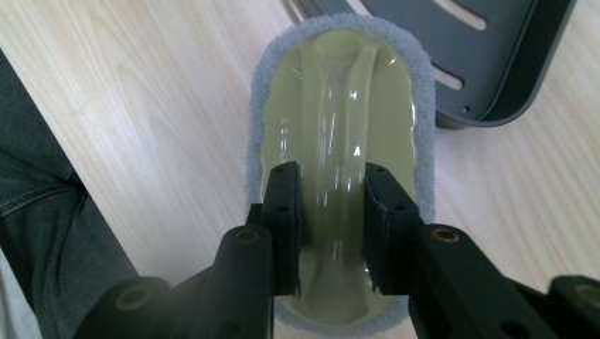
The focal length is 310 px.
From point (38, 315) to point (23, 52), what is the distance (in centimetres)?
24.8

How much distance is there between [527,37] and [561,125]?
6.3 centimetres

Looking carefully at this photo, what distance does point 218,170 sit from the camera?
0.22 meters

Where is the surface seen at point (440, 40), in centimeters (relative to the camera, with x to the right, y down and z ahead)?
(9.2, -8.4, 20.0)

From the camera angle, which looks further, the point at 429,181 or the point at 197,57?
the point at 197,57

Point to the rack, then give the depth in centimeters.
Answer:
[488, 64], 19.9 centimeters

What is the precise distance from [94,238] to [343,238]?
0.33 m

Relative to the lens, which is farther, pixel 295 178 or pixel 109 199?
pixel 109 199

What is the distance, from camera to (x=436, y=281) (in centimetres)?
6.2

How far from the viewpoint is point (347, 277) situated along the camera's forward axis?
94 millimetres

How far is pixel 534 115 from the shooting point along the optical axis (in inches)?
7.98

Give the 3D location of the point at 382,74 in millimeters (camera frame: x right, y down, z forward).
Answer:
(28, -32, 105)

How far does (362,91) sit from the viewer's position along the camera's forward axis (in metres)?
0.09

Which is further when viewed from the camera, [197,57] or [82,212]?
[82,212]

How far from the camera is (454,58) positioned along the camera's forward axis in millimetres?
200

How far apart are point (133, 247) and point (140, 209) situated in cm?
3.0

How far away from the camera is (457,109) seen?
20.3 cm

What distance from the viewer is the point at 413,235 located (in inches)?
2.99

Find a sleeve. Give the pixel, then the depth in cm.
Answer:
(43, 233), 31.2 cm
